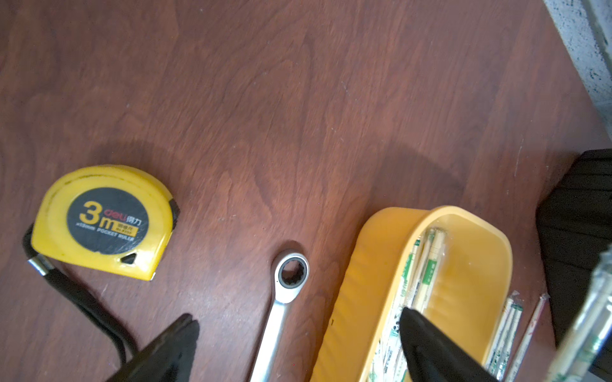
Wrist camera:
**Question:** Picture-wise, does getting the silver wrench seen at (285,298) to the yellow tape measure seen at (99,222) require moving it down or up?
**Answer:** up

**Question:** Please say whether the yellow tape measure seen at (99,222) appears left or right of the silver wrench seen at (285,298) in the photo.
**Answer:** left

**Question:** is the silver wrench seen at (285,298) closer to the camera than the yellow tape measure seen at (99,222) or farther? one word please
**Answer:** farther

